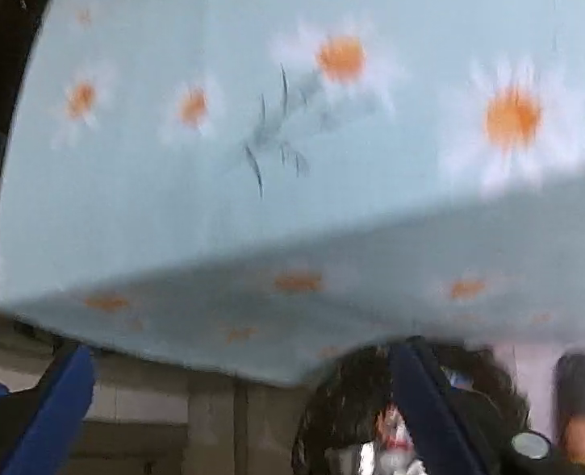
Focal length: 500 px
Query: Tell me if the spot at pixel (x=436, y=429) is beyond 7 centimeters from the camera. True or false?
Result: true
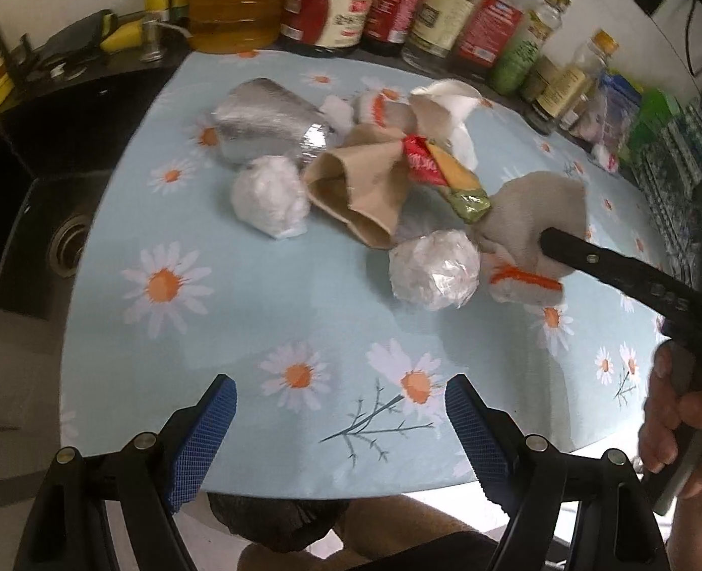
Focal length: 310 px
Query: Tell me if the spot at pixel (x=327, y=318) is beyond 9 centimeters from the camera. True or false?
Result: true
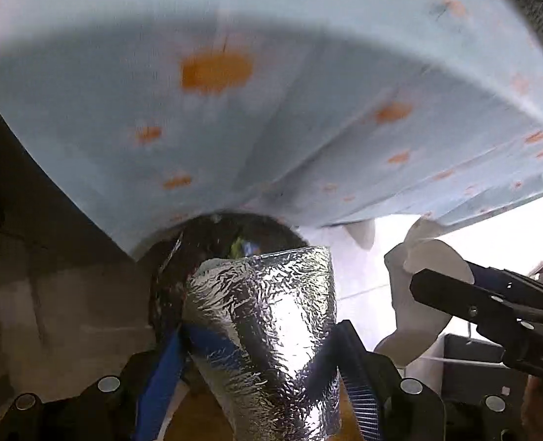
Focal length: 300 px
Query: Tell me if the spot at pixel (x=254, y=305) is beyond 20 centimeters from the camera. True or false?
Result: false
